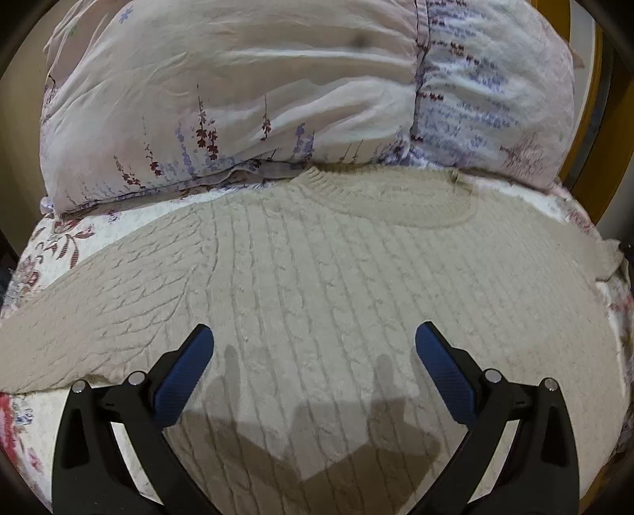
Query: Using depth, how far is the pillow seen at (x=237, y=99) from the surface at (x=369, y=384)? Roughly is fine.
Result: 9 inches.
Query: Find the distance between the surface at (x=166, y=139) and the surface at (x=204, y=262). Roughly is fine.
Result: 5 inches.
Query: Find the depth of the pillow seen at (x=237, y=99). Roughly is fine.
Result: 7 inches.
